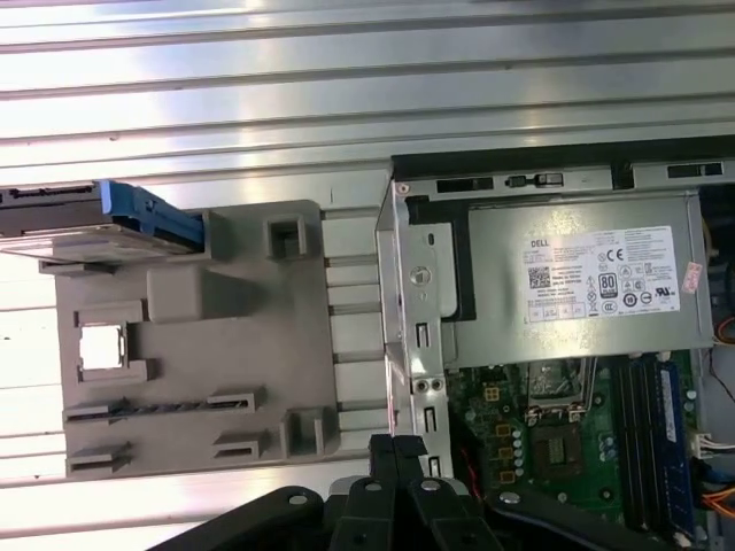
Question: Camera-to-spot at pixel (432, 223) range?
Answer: ~20.9 cm

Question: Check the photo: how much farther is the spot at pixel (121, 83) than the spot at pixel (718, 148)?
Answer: ~16.5 cm

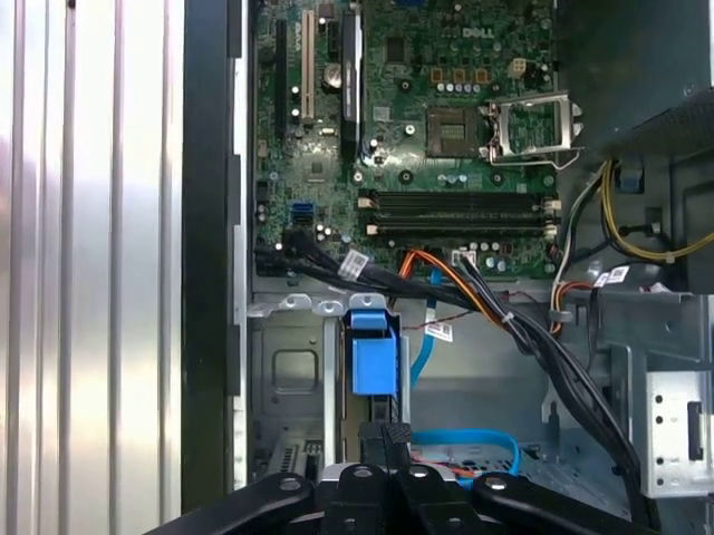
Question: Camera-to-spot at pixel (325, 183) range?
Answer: ~35.3 cm

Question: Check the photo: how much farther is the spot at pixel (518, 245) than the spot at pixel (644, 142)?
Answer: ~5.4 cm

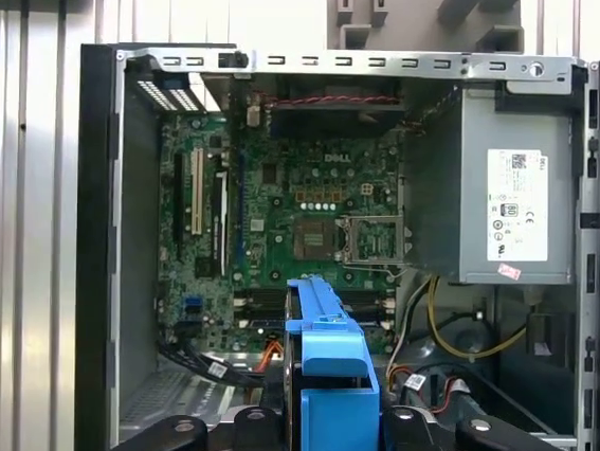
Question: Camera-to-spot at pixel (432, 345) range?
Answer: ~44.1 cm

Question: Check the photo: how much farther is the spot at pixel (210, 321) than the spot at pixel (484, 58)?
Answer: ~13.8 cm

